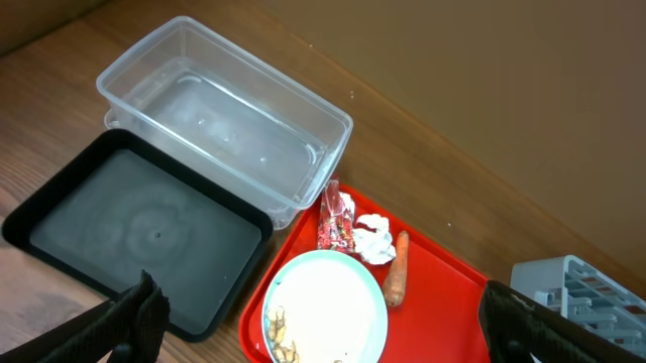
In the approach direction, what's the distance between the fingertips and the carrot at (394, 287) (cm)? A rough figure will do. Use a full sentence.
The gripper's remaining advance to be level with the carrot at (394, 287) is 30 cm.
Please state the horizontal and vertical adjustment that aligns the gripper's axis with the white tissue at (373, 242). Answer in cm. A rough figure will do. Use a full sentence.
To center the white tissue at (373, 242) on the tool axis, the gripper moves 8 cm right and 24 cm down.
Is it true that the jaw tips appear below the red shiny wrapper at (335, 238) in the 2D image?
Yes.
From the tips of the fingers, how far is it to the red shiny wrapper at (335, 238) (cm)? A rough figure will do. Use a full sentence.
The Euclidean distance from the gripper fingertips to the red shiny wrapper at (335, 238) is 42 cm.
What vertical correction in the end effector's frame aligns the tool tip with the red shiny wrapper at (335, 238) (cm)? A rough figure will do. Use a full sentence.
The up/down move of the end effector in its own frame that lines it up with the red shiny wrapper at (335, 238) is 23 cm down.
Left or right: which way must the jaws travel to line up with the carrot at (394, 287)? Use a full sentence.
With the gripper as reference, the carrot at (394, 287) sits to the right.
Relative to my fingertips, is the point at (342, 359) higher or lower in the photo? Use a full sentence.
The point at (342, 359) is lower in the photo.
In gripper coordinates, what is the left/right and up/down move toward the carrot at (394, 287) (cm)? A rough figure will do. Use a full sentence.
To line the gripper up with the carrot at (394, 287) in its own frame, it should move 10 cm right and 29 cm down.
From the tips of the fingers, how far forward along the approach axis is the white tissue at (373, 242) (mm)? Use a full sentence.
Along the gripper's pointing direction, the white tissue at (373, 242) lies ahead of the fingertips by 349 mm.
